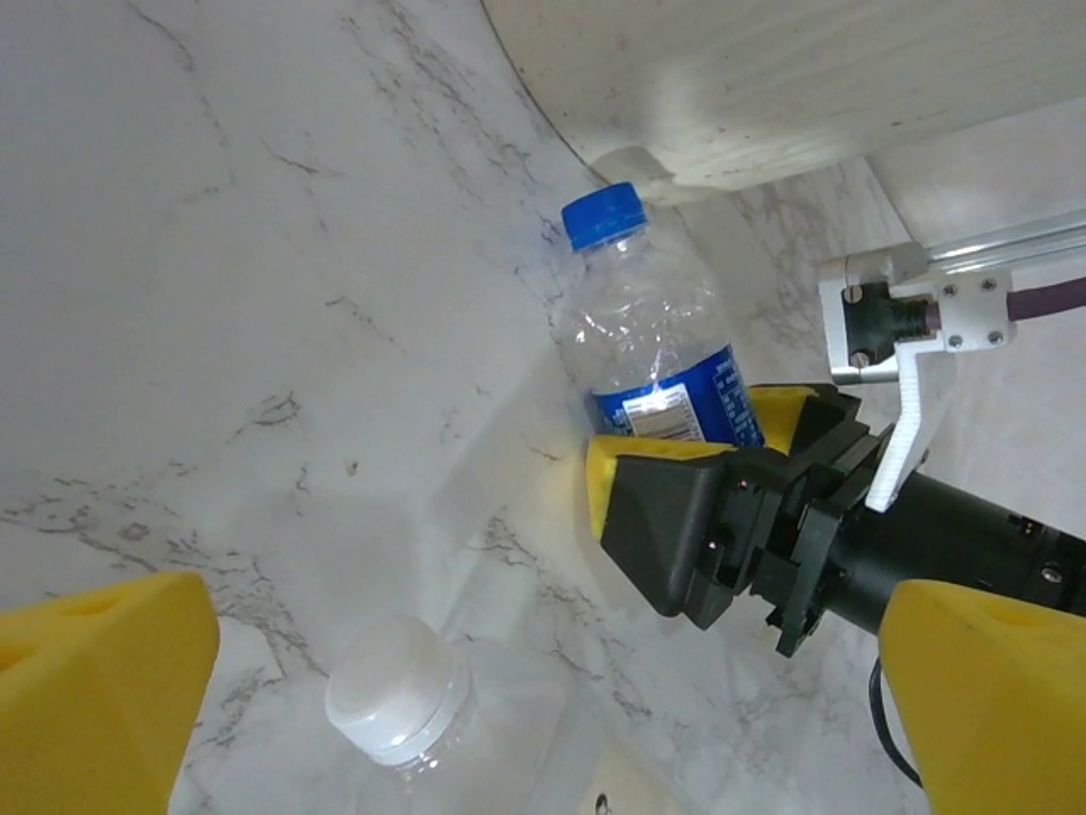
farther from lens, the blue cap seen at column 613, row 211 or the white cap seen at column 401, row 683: the blue cap
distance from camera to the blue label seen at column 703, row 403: 0.244 metres
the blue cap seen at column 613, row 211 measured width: 0.017 metres
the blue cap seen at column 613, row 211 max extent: 0.029 metres
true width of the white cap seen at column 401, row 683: 0.031 metres
